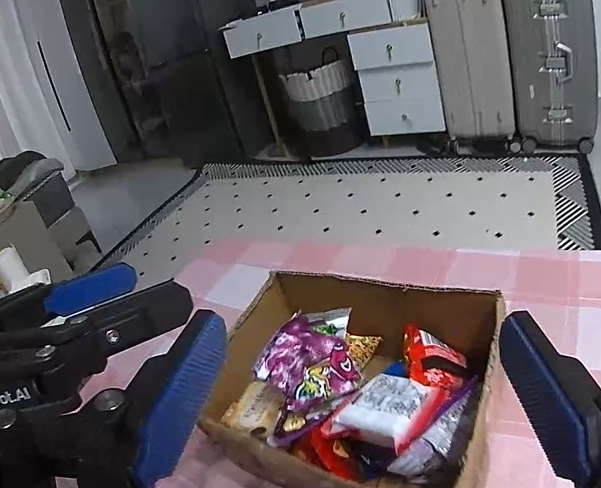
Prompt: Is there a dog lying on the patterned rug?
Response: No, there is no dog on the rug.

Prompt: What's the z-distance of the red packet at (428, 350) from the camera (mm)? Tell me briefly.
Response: Maybe 307 mm.

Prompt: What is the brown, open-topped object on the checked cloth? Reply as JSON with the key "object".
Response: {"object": "cardboard box"}

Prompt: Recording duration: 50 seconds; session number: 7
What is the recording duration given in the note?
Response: 50 seconds

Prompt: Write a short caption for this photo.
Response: A robot gripper hovers over an open box of colourful snack packets in a home.

